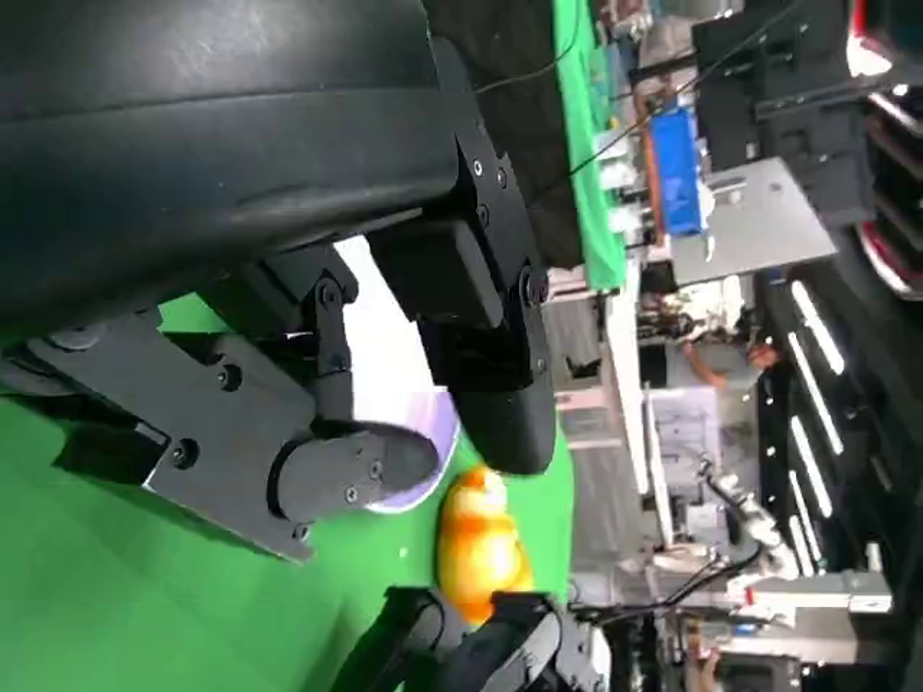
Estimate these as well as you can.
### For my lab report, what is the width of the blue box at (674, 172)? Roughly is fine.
about 8 cm

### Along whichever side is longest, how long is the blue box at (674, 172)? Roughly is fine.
about 25 cm

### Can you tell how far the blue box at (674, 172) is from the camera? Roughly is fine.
about 113 cm

